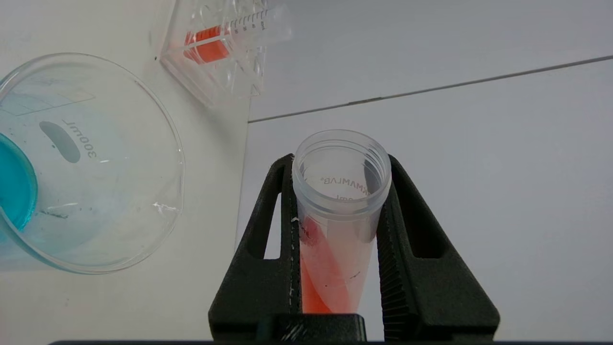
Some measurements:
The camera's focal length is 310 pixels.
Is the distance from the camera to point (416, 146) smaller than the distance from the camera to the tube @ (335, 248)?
No.
